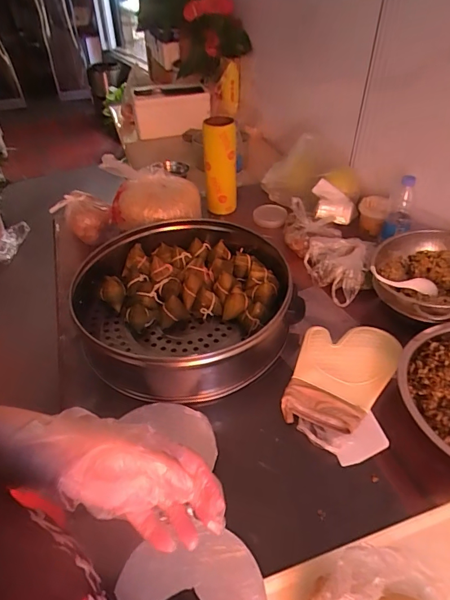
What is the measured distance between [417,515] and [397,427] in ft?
0.473

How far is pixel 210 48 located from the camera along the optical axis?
177.2 centimetres

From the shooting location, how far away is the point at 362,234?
109.8 centimetres

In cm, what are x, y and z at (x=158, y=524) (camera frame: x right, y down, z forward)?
(-5.9, 19.8, 36.6)

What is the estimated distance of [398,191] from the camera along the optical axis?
100.7cm

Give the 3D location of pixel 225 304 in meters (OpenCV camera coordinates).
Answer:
(0.002, 0.009, 0.914)

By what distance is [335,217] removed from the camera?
1090 mm

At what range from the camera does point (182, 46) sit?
205.6cm

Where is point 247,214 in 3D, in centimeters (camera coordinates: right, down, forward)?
(7.4, -27.7, 133.1)

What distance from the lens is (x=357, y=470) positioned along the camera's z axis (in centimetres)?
66.3

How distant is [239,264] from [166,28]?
1.771 metres

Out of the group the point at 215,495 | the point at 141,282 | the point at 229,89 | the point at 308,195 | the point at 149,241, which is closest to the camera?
the point at 215,495

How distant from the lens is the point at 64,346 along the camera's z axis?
901 mm

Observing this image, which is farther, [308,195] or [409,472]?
[308,195]

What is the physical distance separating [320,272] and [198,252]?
30.6cm

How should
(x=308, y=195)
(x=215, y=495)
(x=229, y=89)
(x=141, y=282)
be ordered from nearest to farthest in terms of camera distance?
(x=215, y=495) < (x=141, y=282) < (x=308, y=195) < (x=229, y=89)

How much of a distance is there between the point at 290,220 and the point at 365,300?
30.5cm

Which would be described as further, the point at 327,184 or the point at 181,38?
the point at 181,38

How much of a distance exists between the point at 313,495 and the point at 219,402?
0.741 feet

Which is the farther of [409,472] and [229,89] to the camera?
[229,89]

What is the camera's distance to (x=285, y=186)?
1.228 metres

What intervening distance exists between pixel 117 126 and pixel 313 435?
1781mm

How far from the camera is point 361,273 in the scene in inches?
38.02
